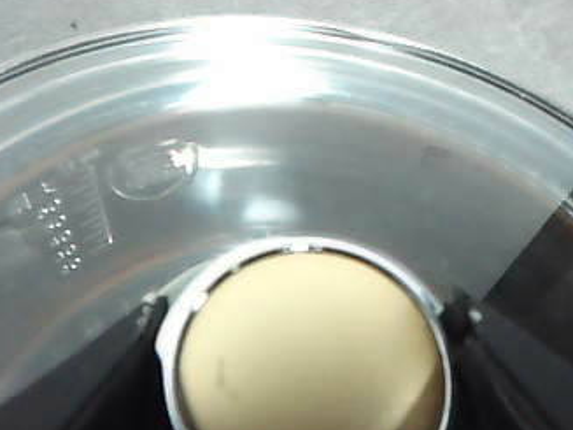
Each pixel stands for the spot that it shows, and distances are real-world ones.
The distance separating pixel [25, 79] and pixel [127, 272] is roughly 2.1 in.
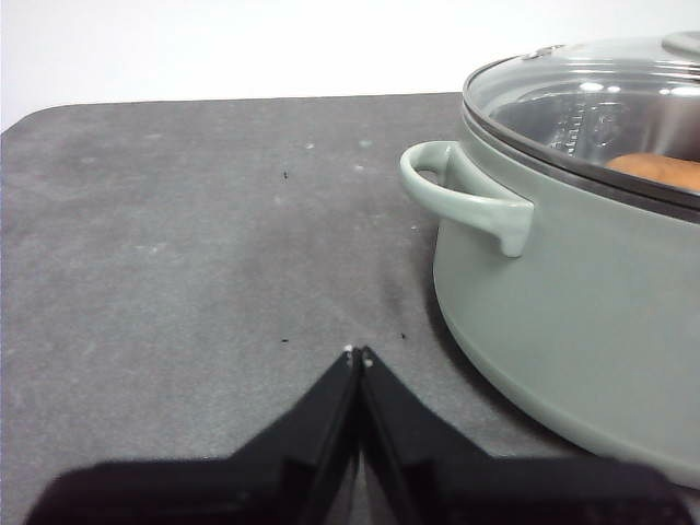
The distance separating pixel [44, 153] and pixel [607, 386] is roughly 24.0 in.
